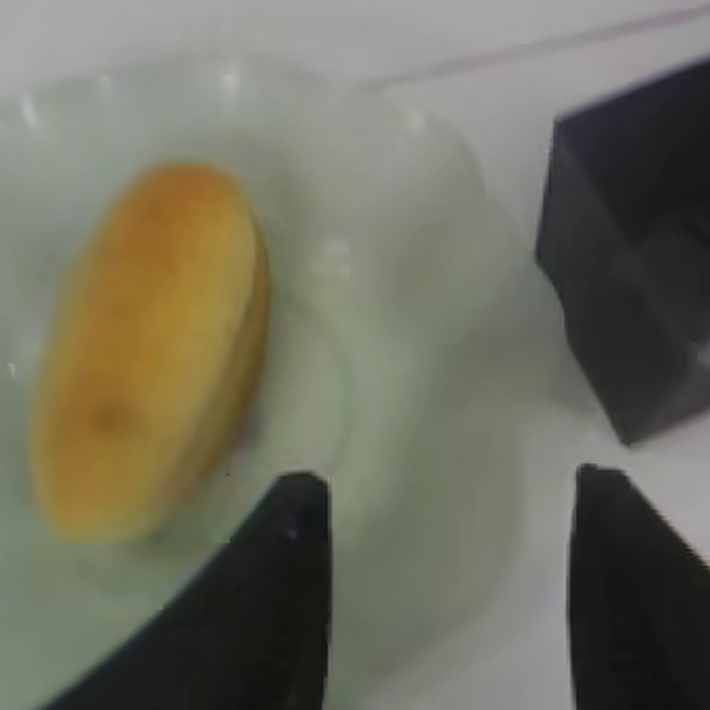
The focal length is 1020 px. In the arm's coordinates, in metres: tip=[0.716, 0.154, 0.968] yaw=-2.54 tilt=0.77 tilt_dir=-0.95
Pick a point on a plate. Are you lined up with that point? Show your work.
Plate: at (414, 349)
Spot straight below the gripper: (449, 642)
Gap right in the image ~ -0.012 m
Gap up in the image ~ 0.091 m
Image right, in the arm's axes = (cos(yaw), sin(yaw)) = (cos(-2.54), sin(-2.54)) = (-0.824, -0.566)
Image up, in the arm's axes = (-sin(yaw), cos(yaw)) = (0.566, -0.824)
Move = gap right * image right + gap up * image up = -0.012 * (-0.824, -0.566) + 0.091 * (0.566, -0.824) = (0.061, -0.068) m
New position = tip + move = (0.716, 0.154) + (0.061, -0.068) = (0.777, 0.086) m
Length of the move = sqrt(0.061**2 + (-0.068)**2) = 0.091 m
Lined up (within 0.02 m)? 0.091 >= 0.02, so no
